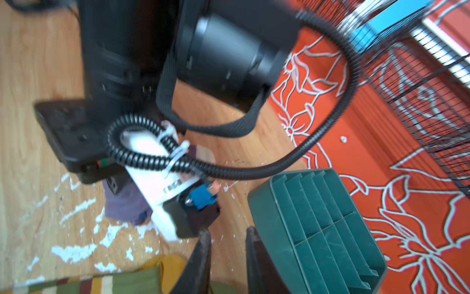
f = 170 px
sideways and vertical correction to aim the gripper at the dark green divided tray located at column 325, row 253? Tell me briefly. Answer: Slide 190 mm to the right and 238 mm down.
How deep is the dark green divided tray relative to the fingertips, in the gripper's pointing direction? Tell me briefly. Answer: I'd say 131 mm.
